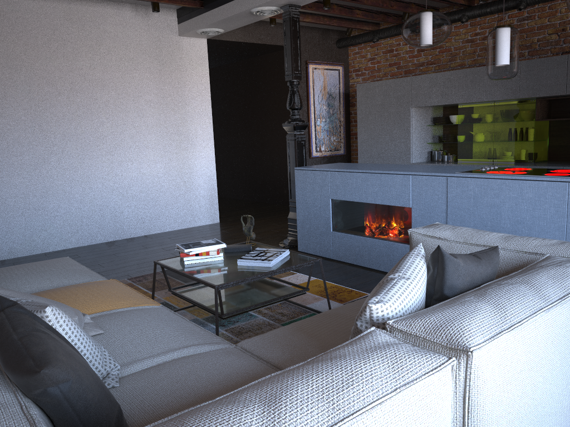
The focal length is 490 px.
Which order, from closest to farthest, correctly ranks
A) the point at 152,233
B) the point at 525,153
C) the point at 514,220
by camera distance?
the point at 514,220
the point at 525,153
the point at 152,233

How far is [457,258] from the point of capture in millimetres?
1659

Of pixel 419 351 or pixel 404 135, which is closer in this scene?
pixel 419 351

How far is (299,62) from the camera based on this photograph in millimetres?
4909

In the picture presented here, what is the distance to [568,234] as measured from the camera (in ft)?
9.50

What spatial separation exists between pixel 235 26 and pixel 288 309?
3769mm

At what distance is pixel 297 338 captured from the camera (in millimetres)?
1918

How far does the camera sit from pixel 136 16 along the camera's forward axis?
577 cm

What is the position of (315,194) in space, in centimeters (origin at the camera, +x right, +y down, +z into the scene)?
(29, -21, 457)

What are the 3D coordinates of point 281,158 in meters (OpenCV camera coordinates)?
(-0.06, -0.93, 7.94)

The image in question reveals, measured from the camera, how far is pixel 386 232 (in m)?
4.00

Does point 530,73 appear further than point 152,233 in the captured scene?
No

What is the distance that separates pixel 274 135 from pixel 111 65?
2.99 metres

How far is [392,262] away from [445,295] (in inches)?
92.1

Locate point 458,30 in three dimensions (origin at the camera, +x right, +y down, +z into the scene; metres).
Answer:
(2.27, -2.43, 6.46)

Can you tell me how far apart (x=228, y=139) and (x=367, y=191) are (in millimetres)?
5430

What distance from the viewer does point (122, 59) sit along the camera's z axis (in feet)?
18.8

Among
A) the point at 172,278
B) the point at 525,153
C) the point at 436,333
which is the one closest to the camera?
the point at 436,333

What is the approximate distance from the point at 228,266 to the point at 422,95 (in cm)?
426

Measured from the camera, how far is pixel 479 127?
6.02 metres

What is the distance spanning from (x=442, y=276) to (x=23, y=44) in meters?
5.10

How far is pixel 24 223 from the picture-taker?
5.26 metres
